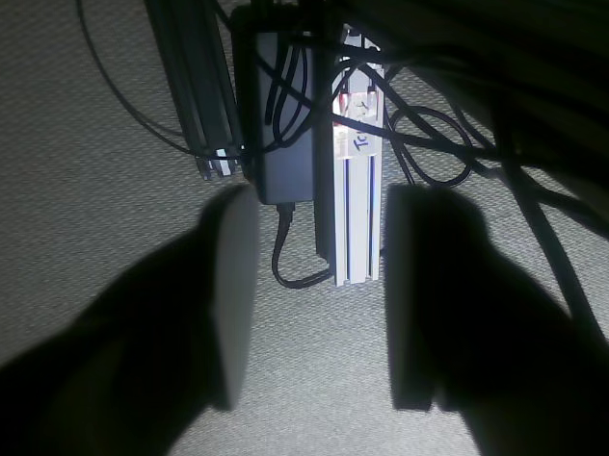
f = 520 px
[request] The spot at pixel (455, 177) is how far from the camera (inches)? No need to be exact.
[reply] Roughly 29 in.
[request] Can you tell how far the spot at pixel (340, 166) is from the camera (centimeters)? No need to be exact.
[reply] Roughly 60 cm.
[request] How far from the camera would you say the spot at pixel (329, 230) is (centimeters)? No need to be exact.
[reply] Roughly 64 cm.
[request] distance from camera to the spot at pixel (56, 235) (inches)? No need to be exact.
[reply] Roughly 27 in.
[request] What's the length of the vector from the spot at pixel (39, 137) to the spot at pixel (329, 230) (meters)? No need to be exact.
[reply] Roughly 0.35 m.
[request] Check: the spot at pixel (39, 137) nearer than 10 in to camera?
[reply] No.
